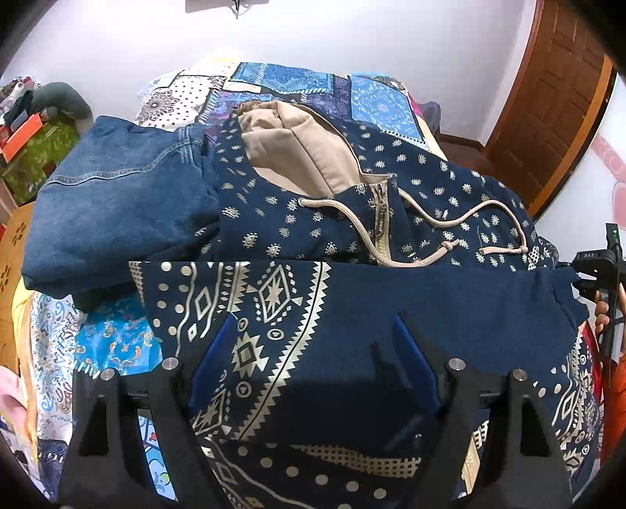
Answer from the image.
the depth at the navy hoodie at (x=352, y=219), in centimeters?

18.7 cm

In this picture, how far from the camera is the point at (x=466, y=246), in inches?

8.0 in

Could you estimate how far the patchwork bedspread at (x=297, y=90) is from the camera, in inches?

18.6 in

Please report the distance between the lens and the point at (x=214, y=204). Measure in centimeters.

16.6 cm

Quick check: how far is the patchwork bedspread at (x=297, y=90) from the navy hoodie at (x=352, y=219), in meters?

0.460 m

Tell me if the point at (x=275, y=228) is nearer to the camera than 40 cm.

yes

